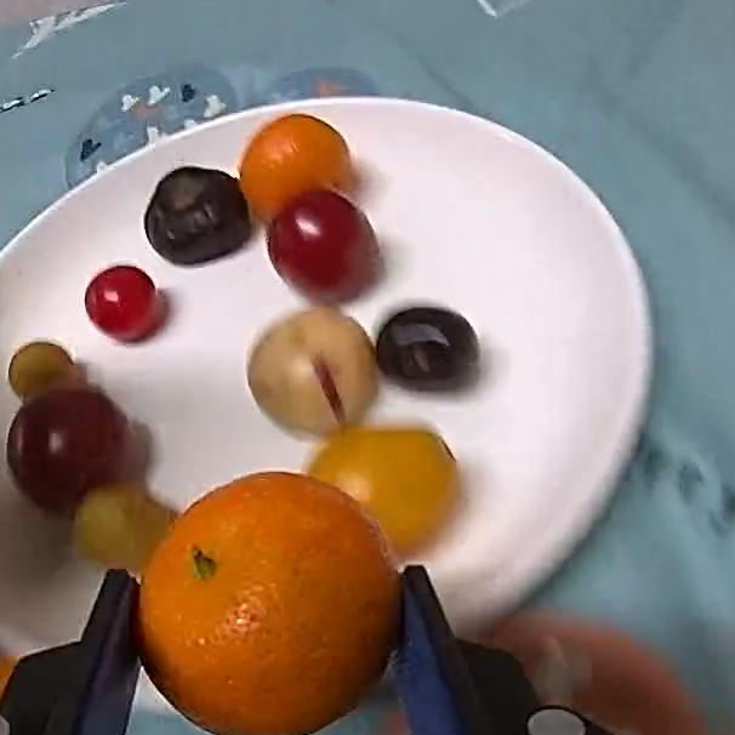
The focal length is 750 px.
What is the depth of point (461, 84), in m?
0.338
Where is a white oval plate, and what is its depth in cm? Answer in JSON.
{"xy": [479, 218], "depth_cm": 26.5}
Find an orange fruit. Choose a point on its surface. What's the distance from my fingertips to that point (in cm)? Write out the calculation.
Where the fingertips would meet: at (278, 607), depth: about 12.9 cm
Orange fruit: at (271, 602), depth: about 10.3 cm
Ahead = object depth - fingertip depth = 10.3 - 12.9 = -2.6 cm
Right of the fingertips: about -0.1 cm
Down from the fingertips: about -0.8 cm
Total distance = sqrt(ahead^2 + right^2 + down^2) = sqrt((-2.6)^2 + (-0.1)^2 + (-0.8)^2) = 2.7 cm
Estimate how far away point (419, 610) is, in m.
0.107
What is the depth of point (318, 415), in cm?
22.6
